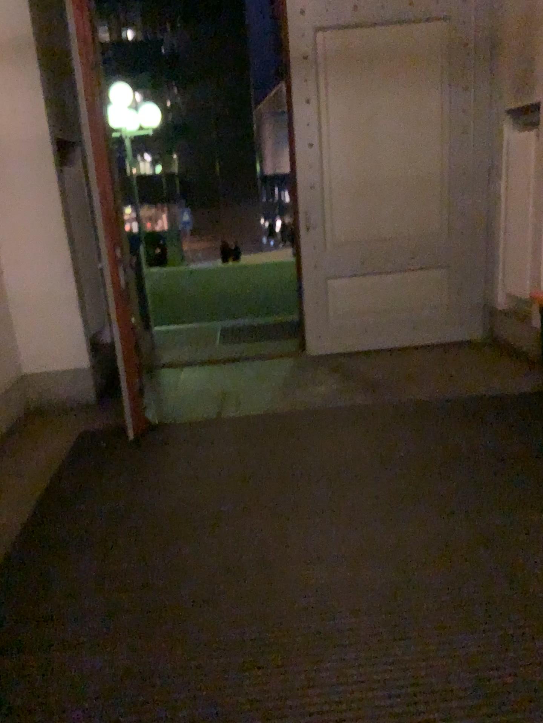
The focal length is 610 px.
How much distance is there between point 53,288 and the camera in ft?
13.5

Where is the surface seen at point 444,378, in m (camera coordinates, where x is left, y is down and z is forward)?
(-1.26, 0.18, 4.42)

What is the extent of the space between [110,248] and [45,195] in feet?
3.03

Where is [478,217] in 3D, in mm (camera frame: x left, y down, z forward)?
(-1665, -1093, 4871)

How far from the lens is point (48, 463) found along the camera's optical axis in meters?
3.55

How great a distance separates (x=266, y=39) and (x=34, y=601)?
419 centimetres

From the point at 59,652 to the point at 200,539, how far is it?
0.75 meters

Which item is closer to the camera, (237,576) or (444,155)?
(237,576)

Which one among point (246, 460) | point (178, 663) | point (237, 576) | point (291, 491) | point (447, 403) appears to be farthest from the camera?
point (447, 403)

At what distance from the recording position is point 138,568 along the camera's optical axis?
8.20 ft

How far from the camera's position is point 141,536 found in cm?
272

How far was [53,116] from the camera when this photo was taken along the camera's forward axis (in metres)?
3.94

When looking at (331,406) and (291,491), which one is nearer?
(291,491)

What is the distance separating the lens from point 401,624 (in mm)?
2074

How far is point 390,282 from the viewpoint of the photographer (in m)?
4.99

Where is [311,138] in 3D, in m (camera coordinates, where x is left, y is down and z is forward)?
(-0.31, -1.66, 4.68)

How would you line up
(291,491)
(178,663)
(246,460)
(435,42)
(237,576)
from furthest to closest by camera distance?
(435,42), (246,460), (291,491), (237,576), (178,663)

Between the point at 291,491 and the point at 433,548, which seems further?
the point at 291,491

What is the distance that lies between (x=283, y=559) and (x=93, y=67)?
8.77 feet

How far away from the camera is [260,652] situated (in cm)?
199

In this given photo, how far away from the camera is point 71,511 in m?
2.99

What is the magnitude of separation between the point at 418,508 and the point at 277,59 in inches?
139

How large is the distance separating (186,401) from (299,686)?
2.70m
